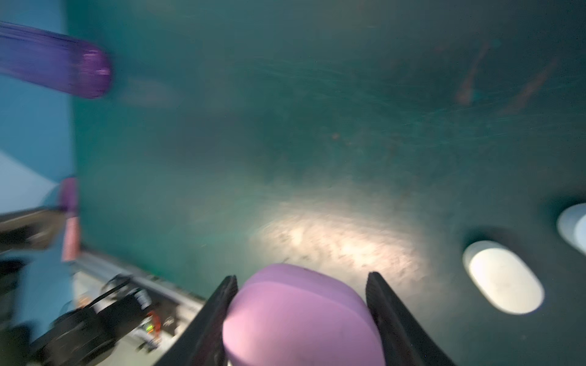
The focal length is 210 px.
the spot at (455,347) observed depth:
232mm
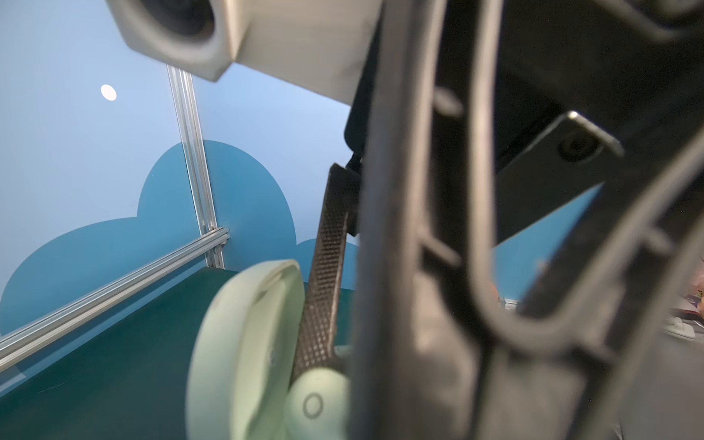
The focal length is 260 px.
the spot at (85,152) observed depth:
447mm
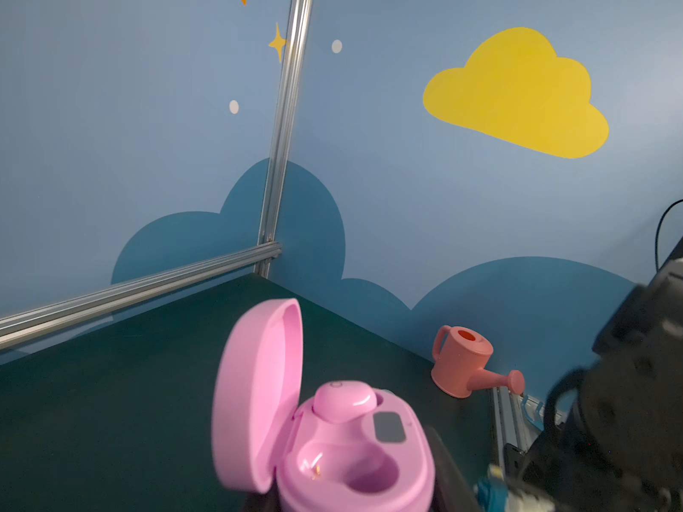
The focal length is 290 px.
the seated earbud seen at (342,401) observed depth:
83mm
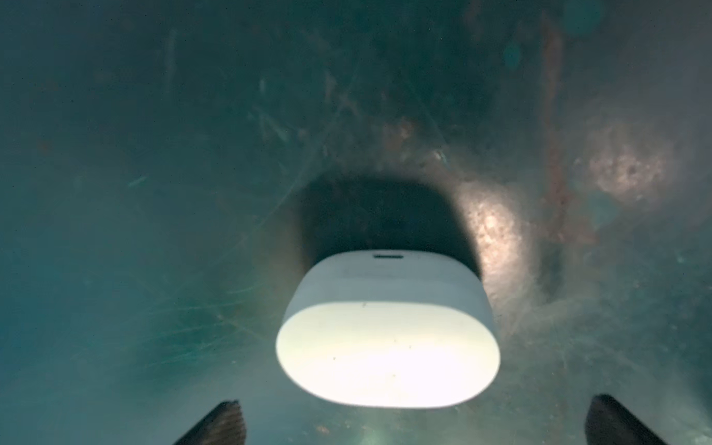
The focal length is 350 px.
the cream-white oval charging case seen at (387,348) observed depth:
89mm
